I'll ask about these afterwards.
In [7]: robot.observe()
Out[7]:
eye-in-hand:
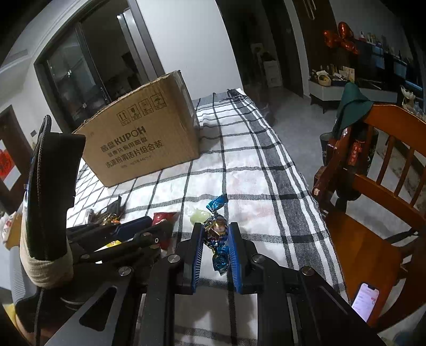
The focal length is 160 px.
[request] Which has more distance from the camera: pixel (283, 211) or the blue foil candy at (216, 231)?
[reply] pixel (283, 211)
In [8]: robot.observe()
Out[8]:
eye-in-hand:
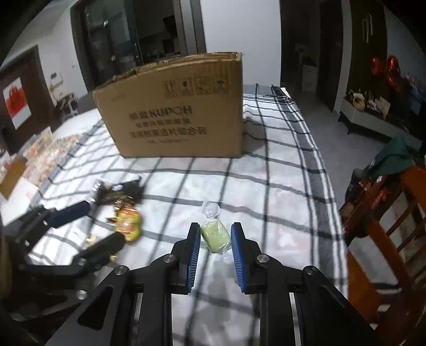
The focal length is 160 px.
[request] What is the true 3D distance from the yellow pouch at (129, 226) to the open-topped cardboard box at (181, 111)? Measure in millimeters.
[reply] 161 mm
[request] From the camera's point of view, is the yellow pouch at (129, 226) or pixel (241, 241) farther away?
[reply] the yellow pouch at (129, 226)
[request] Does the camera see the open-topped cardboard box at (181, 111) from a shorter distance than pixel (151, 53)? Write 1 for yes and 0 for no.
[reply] 1
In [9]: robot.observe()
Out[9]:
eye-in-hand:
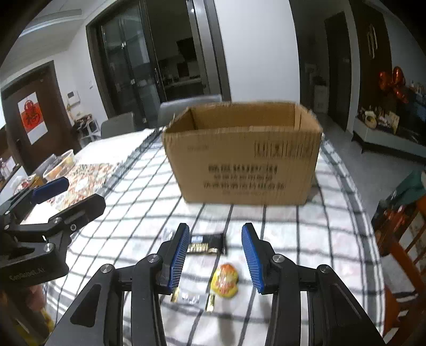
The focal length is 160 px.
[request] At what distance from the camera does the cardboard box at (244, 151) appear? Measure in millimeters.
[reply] 218 mm
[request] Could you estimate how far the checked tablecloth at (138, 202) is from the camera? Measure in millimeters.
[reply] 354 mm
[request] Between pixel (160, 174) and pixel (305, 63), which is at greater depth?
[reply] pixel (305, 63)
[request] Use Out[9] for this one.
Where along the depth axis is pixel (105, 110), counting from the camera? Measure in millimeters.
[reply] 1591 mm
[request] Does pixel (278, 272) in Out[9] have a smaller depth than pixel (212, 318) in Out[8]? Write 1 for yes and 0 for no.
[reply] 1
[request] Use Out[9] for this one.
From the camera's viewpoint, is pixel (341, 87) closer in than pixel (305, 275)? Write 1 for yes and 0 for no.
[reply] 0
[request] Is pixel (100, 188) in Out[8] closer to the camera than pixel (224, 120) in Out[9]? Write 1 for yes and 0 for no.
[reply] 1
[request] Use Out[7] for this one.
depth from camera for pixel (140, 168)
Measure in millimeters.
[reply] 289 mm
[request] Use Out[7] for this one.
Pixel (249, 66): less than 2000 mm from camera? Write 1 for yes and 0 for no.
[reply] 0
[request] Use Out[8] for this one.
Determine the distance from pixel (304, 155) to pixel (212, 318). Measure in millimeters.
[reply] 266 mm
